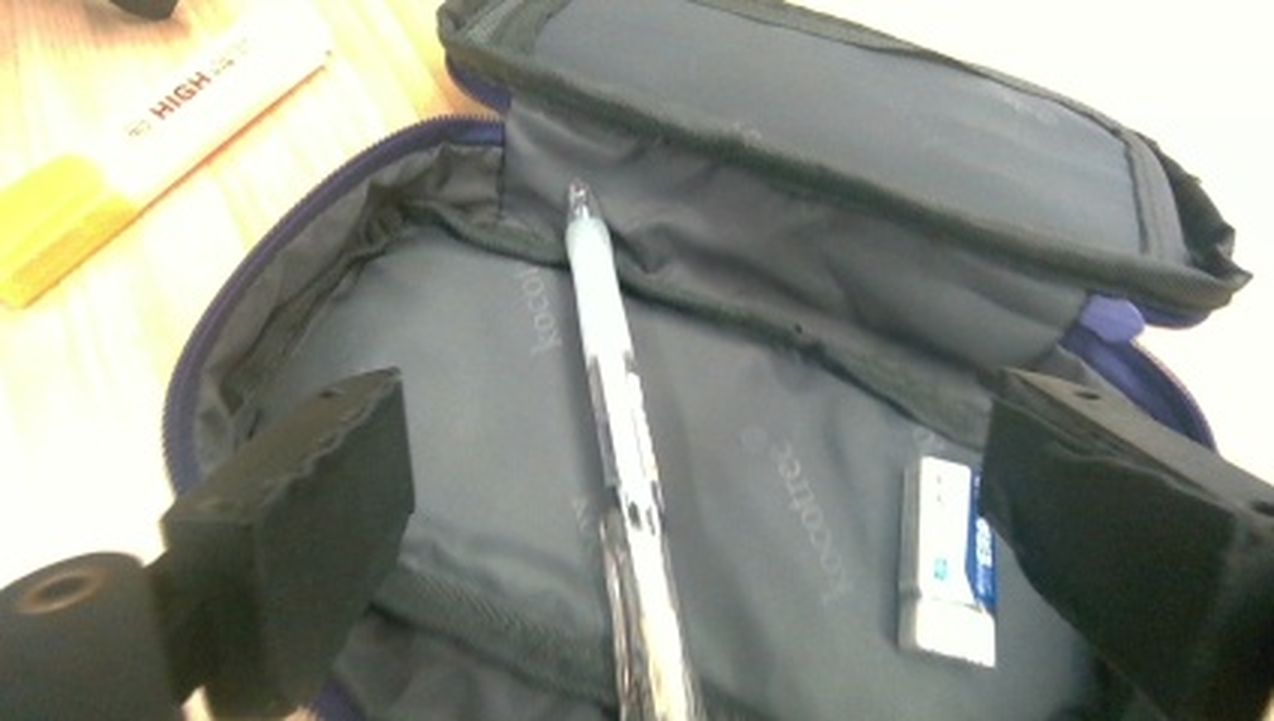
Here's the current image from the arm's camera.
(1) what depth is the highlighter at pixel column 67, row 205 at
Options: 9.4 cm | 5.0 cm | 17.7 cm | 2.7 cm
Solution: 17.7 cm
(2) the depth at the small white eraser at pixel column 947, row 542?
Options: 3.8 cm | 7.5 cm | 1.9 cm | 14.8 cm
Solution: 14.8 cm
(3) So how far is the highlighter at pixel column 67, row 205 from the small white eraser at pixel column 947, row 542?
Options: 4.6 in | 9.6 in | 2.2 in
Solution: 9.6 in
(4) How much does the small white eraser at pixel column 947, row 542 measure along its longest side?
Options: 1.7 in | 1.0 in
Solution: 1.7 in
